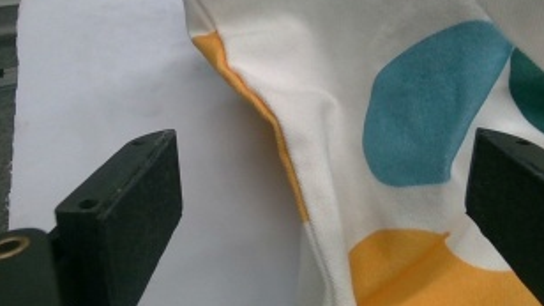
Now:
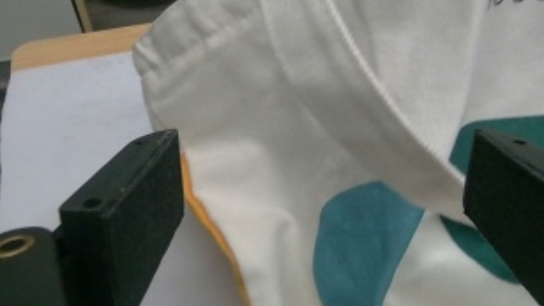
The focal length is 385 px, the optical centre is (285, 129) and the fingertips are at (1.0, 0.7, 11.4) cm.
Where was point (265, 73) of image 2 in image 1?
out of view
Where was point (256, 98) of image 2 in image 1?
out of view
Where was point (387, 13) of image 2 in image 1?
out of view
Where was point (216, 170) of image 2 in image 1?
[254, 46]
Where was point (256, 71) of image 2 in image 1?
out of view
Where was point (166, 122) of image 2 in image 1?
out of view
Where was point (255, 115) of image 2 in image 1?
out of view
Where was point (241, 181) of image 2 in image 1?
[280, 59]
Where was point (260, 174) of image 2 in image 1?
[301, 52]
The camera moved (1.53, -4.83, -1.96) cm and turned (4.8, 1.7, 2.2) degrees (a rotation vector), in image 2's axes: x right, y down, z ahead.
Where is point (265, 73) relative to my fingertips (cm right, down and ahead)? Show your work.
In image 1: out of view, so can't triangulate
Depth ≈ 20.0 cm
Right of the camera = (x - centre x) × depth / focal length = (265 - 285) × 20.0 / 385 = -1.0 cm
Down from the camera = (y - centre y) × depth / focal length = (73 - 129) × 20.0 / 385 = -2.9 cm
Offset = (right, down, depth) - fingertips = (-1.0, -2.9, 20.0) - (1.0, 0.7, 11.4) = (-2.0, -3.6, 8.6) cm
Between the fingers? no
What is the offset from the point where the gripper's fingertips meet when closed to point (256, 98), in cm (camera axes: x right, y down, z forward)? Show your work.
In image 1: out of view, so can't triangulate
Depth ≈ 20.9 cm
Right of the camera = (x - centre x) × depth / focal length = (256 - 285) × 20.9 / 385 = -1.6 cm
Down from the camera = (y - centre y) × depth / focal length = (98 - 129) × 20.9 / 385 = -1.7 cm
Offset = (right, down, depth) - fingertips = (-1.6, -1.7, 20.9) - (1.0, 0.7, 11.4) = (-2.6, -2.4, 9.5) cm
Between the fingers? no
